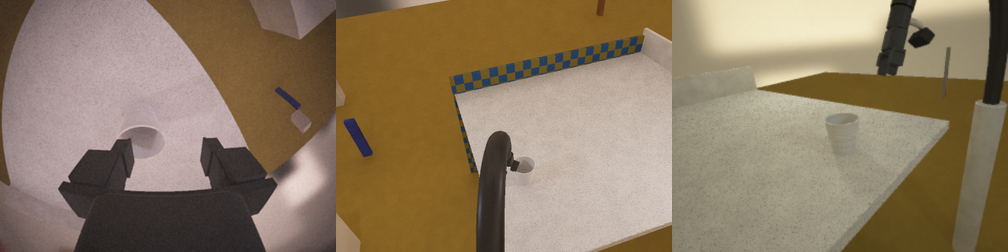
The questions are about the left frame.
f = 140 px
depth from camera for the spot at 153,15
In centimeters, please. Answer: 16.6
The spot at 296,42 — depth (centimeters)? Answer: 79.3
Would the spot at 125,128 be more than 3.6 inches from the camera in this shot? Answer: yes
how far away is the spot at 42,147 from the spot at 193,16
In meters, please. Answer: 0.988
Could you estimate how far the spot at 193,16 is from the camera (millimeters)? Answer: 666
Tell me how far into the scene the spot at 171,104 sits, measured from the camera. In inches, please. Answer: 11.2
